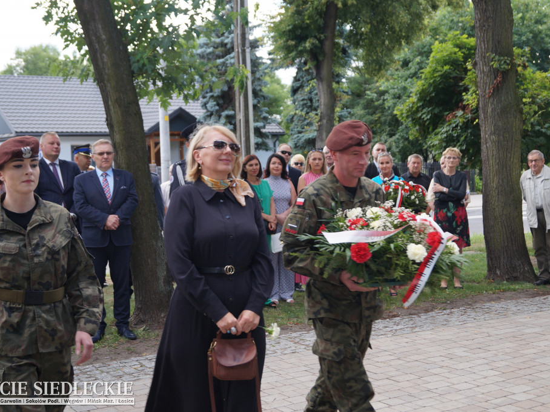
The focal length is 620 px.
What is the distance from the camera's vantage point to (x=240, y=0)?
15892mm

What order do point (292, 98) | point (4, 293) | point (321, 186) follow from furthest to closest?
point (292, 98) → point (321, 186) → point (4, 293)

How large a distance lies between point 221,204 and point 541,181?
8.40 m

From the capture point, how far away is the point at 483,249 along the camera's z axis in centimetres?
1525

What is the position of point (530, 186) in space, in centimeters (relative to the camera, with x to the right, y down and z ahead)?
(443, -35, 1072)

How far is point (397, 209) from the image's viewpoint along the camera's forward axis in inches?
158

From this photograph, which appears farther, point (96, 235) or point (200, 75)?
point (200, 75)

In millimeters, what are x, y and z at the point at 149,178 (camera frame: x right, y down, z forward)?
(-1617, -360, 8063)

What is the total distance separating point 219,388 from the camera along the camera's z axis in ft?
12.0

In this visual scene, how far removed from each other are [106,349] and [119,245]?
4.05 ft

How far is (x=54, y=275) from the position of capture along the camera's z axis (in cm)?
351

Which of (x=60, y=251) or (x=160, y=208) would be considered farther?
(x=160, y=208)

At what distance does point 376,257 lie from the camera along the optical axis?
3662 mm

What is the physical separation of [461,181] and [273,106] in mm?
40780

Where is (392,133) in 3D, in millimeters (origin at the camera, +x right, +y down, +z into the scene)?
(8777, -5414, 46292)

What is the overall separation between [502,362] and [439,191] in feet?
14.4

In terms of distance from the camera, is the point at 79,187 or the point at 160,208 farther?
the point at 160,208

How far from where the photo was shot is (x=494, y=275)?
10.8 meters

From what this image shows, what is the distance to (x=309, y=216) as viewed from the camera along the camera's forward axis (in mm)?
3951

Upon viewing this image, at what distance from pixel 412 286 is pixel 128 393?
3.11m

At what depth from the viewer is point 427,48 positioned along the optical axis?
40.9m

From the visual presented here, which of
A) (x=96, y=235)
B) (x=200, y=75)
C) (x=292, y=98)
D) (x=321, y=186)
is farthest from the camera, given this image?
(x=292, y=98)

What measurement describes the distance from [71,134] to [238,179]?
1464 inches
